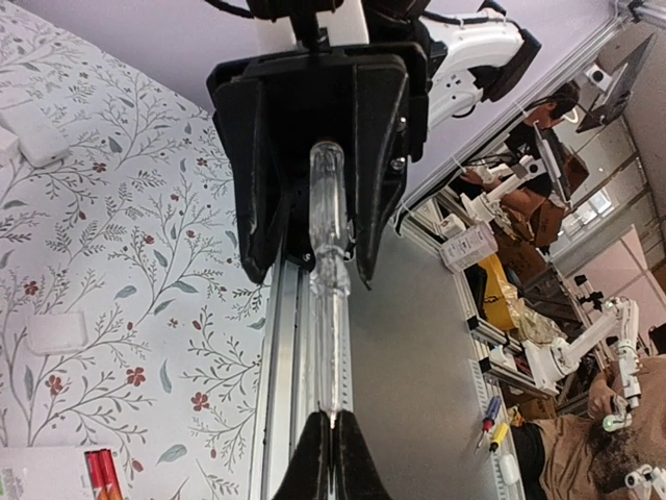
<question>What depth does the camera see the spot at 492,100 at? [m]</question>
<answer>0.422 m</answer>
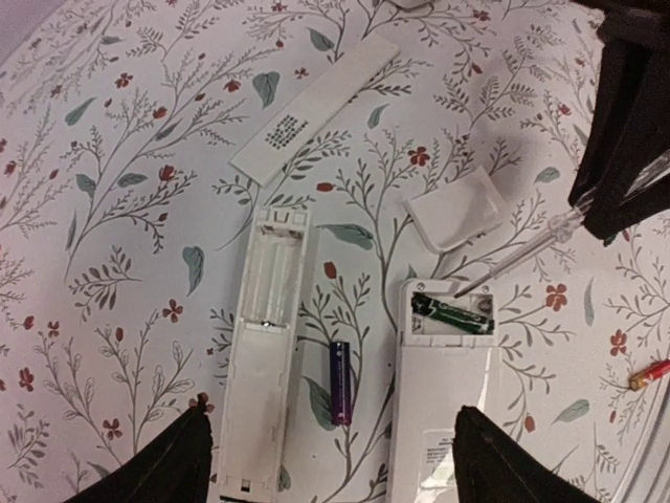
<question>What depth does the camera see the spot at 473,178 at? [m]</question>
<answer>0.205 m</answer>
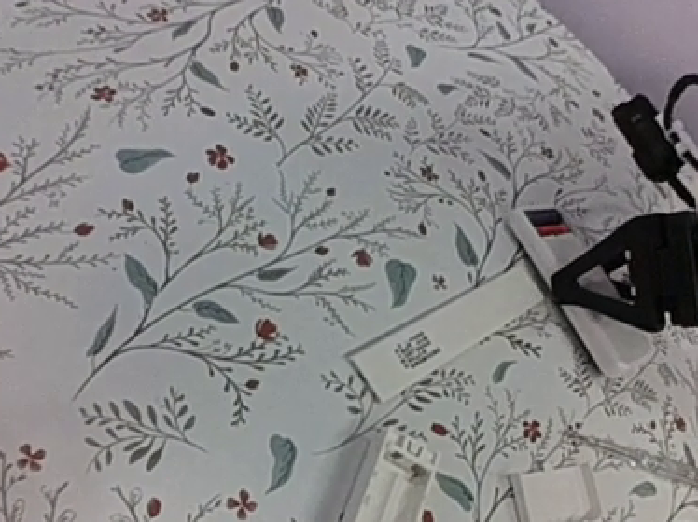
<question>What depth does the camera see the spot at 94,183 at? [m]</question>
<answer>0.315 m</answer>
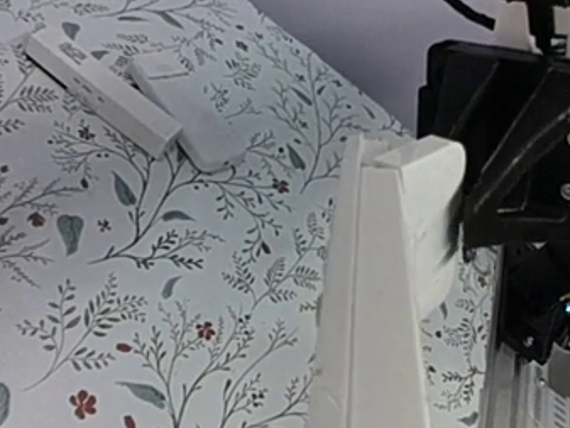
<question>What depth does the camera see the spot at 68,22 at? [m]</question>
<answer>0.507 m</answer>
